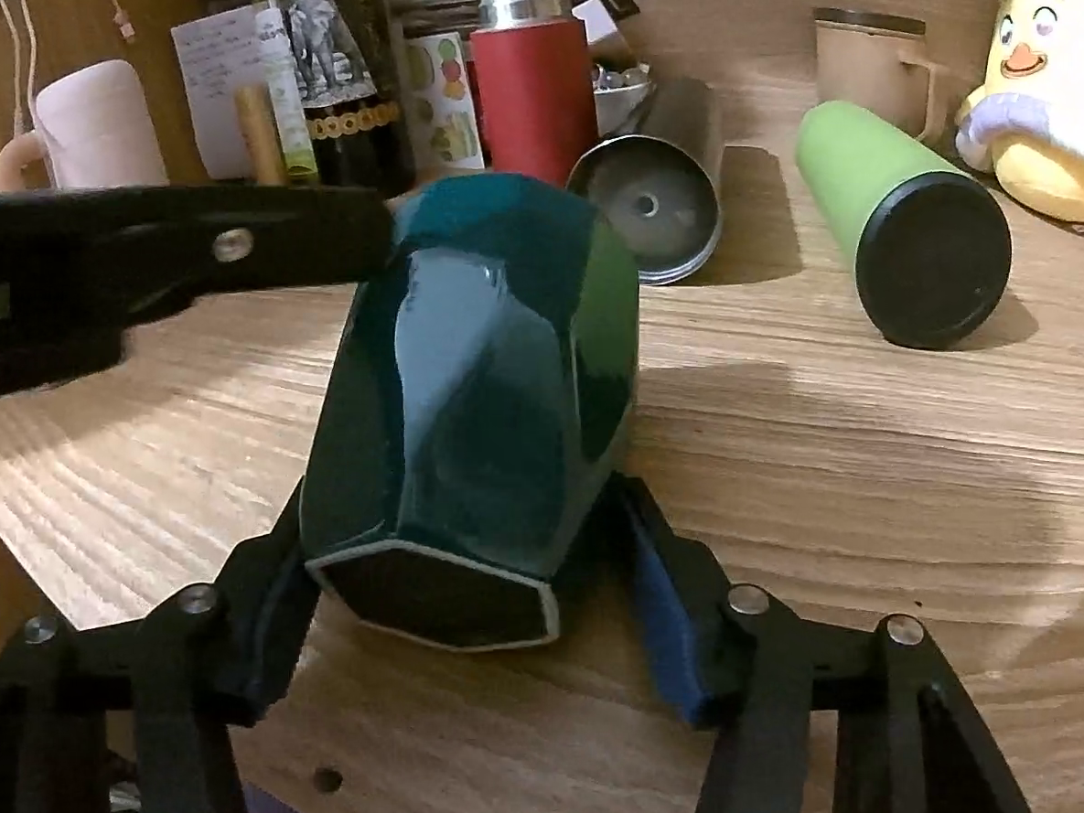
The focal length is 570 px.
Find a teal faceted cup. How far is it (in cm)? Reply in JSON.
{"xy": [478, 401], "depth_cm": 8.7}
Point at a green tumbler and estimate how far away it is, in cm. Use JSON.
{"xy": [899, 219], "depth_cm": 13.8}
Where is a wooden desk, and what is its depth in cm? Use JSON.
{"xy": [889, 474], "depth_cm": 11.9}
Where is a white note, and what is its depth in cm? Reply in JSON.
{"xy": [213, 85], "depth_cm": 41.3}
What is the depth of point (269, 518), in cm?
14.7
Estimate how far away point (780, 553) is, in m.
0.110
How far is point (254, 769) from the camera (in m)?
0.084
